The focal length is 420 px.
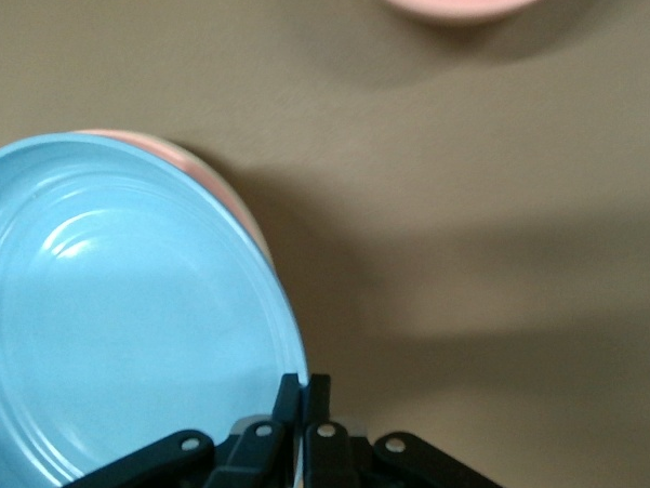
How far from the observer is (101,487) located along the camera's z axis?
9.5cm

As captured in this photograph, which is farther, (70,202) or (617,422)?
(617,422)

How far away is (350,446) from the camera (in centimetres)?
11.3

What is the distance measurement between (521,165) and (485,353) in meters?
0.106

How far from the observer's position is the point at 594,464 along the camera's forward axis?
0.749 ft

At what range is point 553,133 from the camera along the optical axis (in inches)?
8.43

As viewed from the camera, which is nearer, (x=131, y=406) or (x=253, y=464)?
(x=253, y=464)

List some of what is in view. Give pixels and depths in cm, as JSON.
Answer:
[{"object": "pink plate", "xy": [188, 157], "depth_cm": 19.2}, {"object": "light blue plate", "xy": [117, 311], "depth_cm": 17.5}]

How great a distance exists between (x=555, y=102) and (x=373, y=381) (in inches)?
7.26

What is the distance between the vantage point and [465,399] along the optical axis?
0.241 m

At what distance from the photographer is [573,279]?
22.0 centimetres

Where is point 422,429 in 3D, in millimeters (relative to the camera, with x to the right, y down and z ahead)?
(59, 111, 248)

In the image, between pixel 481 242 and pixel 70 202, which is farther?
pixel 481 242

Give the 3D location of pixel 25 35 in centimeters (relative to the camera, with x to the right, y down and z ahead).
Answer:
(-19.5, -13.6, 27.7)

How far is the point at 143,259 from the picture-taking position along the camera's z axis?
17.0 centimetres

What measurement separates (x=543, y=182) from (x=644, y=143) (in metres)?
0.050

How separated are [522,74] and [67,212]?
224 millimetres

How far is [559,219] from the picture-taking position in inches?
8.59
